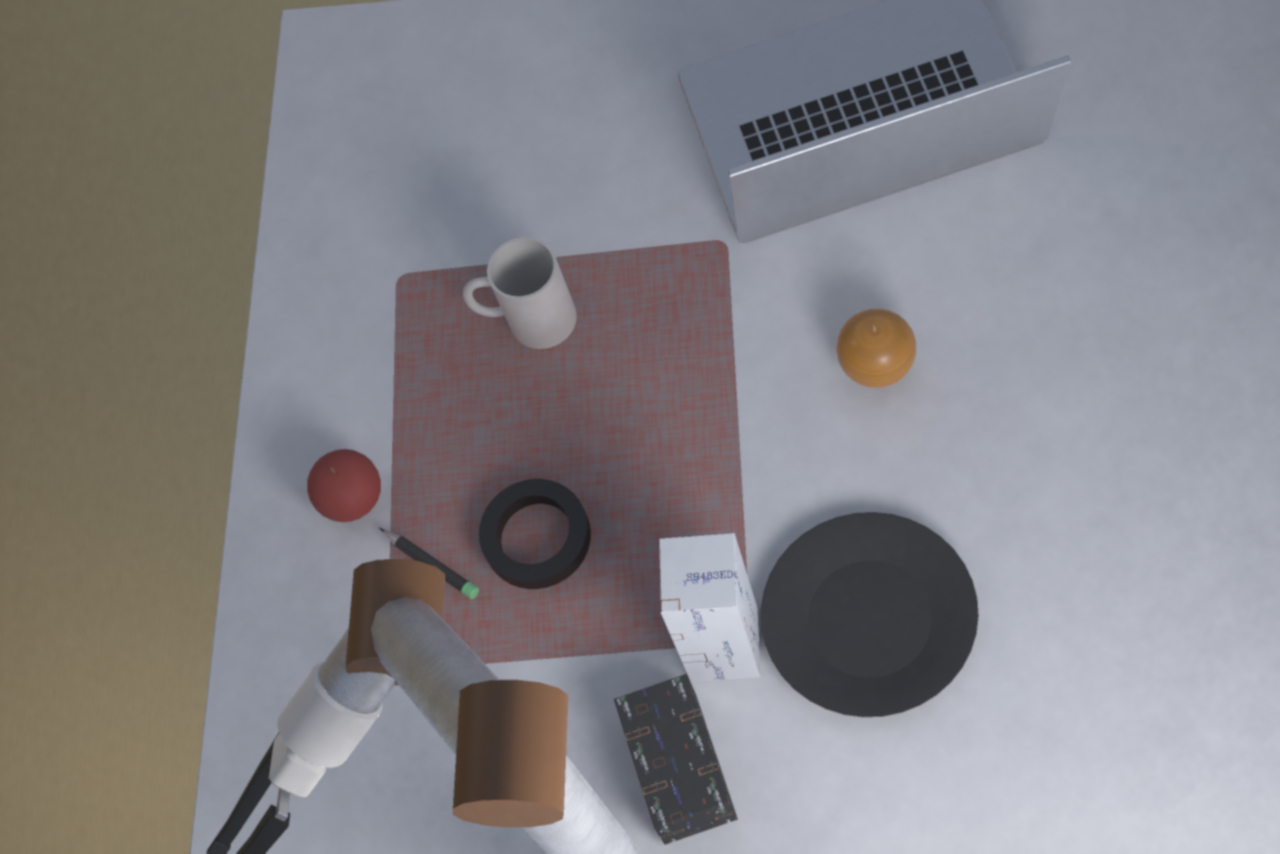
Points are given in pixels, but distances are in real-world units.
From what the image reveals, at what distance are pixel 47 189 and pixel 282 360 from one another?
1406mm

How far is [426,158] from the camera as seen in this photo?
232.9cm

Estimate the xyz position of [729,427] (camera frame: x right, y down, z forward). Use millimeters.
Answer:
(94, 1, 2126)

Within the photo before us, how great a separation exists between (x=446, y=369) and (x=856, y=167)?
49.3 centimetres

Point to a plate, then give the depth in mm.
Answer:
(869, 614), 2013 mm

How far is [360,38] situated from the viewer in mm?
2416

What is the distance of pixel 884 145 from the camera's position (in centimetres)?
205.4

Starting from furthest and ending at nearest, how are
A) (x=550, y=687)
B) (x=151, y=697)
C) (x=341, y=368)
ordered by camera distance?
(x=151, y=697) > (x=341, y=368) > (x=550, y=687)

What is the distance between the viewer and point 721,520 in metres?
2.083

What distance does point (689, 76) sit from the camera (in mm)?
2305

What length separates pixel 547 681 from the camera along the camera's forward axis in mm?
2040

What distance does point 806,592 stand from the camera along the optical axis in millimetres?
2030

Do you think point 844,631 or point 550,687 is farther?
point 844,631

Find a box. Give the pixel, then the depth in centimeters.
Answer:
(709,607), 182.6 centimeters

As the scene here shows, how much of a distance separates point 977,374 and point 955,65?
0.377 meters

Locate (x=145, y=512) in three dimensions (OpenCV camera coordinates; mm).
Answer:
(-773, 134, 3173)

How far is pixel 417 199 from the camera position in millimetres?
2307

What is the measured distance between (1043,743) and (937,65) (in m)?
0.776

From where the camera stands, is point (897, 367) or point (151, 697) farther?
point (151, 697)
